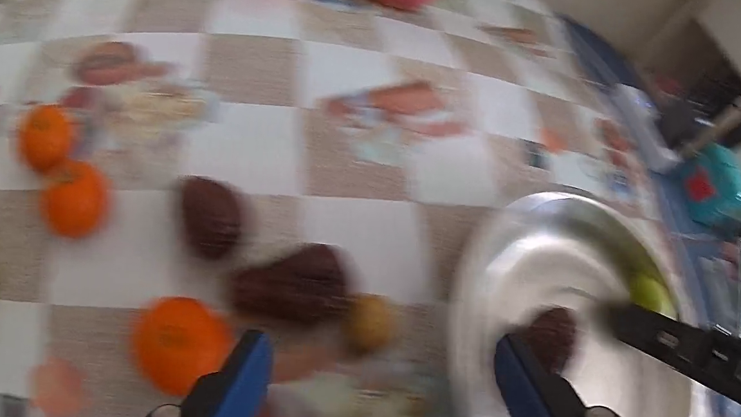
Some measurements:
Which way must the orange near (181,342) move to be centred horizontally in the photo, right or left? right
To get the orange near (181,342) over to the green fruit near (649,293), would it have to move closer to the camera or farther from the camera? farther
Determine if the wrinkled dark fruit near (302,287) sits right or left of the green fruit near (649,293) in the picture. left
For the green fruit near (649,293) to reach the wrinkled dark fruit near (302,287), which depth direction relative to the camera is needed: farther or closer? closer
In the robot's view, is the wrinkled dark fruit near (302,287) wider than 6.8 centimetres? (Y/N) N
